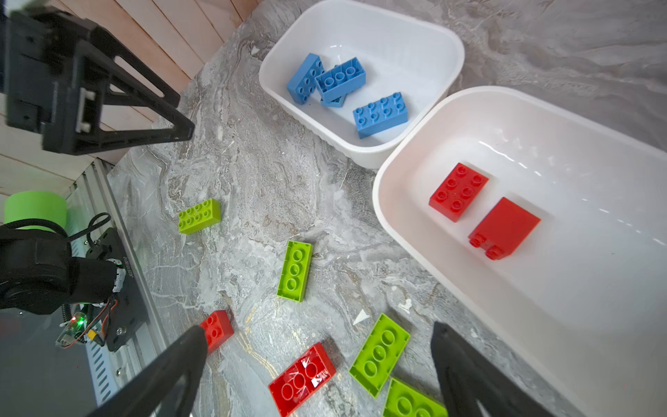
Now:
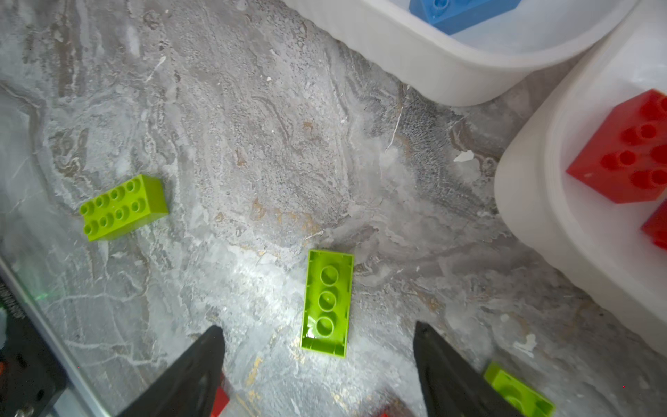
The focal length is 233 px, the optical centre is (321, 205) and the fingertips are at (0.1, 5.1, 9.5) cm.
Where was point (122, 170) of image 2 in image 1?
[201, 197]
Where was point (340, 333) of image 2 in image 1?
[300, 289]
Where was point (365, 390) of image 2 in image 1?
[311, 330]
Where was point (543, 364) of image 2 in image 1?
[414, 318]
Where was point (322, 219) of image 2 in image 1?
[300, 227]
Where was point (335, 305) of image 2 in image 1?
[298, 273]
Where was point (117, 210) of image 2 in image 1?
[196, 215]
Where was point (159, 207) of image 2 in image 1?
[217, 216]
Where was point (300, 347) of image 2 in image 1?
[278, 300]
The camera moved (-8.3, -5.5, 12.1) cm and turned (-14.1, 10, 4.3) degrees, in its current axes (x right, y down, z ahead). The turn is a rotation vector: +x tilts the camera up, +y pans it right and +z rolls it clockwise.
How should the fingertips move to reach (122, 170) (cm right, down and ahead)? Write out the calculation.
In image 1: (201, 197)
Lens distortion: small, but non-square pixels can throw off triangulation
Estimated depth ≈ 21.6 cm
Right of the camera ≈ -18.4 cm
Down from the camera ≈ -3.1 cm
Offset = (right, down, depth) - fingertips = (-18.4, -3.1, 21.6) - (0.1, 5.1, 9.5) = (-18.5, -8.2, 12.1) cm
Between the fingers? no
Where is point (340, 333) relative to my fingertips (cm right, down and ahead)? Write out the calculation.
In image 1: (300, 289)
Lens distortion: small
Without the rotation = (300, 289) rotated by (14.1, -10, -4.3) degrees = (264, 233)
Parallax in y = 233 - 333 = -100 px
Pixels from centre = 233 - 205 = 28 px
Depth = (focal length × move down - pixels from centre × move ahead) / parallax = (233 × (-5.5) - 28 × 12.1) / (-100) = (-1281.5 - 338.8) / (-100) = -1620.3 / (-100) = 16.2 cm
Right of the camera ≈ 1.4 cm
Down from the camera ≈ 8.3 cm
Offset = (right, down, depth) - fingertips = (1.4, 8.3, 16.2) - (0.1, 5.1, 9.5) = (1.3, 3.2, 6.7) cm
Between the fingers? no
